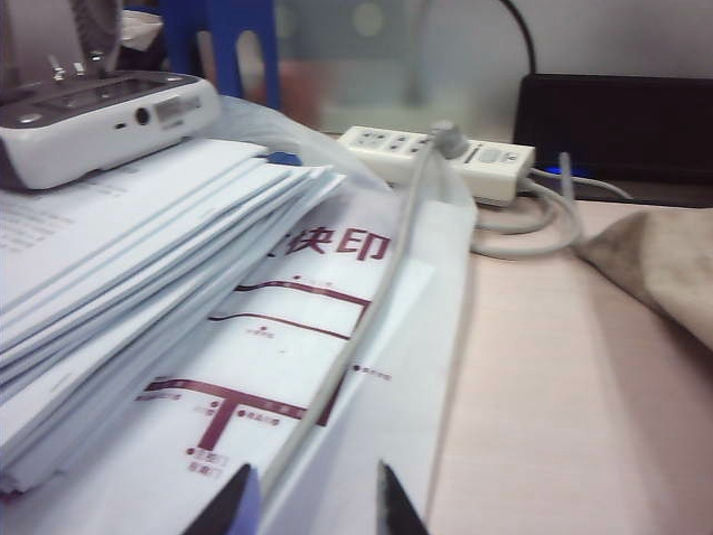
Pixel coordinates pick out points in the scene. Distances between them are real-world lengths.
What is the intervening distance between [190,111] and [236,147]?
0.047 metres

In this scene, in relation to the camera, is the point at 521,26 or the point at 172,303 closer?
the point at 172,303

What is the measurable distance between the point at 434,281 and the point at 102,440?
211mm

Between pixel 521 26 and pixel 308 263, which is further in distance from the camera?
pixel 521 26

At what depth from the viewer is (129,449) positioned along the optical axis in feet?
0.776

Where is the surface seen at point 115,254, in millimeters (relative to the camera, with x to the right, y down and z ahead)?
(-127, -7, 273)

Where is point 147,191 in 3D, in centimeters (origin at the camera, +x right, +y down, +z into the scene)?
(-13.6, -4.9, 33.3)

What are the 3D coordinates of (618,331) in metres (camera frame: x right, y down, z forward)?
(0.166, 0.041, 0.321)

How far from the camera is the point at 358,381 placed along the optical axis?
26.9 centimetres

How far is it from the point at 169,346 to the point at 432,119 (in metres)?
0.467

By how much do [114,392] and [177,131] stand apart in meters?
0.224

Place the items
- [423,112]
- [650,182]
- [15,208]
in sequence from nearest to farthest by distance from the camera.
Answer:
1. [15,208]
2. [650,182]
3. [423,112]

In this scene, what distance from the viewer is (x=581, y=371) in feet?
0.966

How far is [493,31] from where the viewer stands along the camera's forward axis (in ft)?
1.835

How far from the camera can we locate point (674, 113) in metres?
0.518

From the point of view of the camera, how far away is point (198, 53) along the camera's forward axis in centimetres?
54.6

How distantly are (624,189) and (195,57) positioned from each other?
1.522 ft

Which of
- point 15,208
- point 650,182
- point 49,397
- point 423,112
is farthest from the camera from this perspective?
point 423,112

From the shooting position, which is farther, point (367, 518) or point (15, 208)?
point (15, 208)

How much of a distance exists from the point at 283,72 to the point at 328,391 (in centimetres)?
49.5

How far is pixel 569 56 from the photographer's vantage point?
0.555m

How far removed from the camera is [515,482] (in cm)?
23.7

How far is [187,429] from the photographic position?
0.244 meters
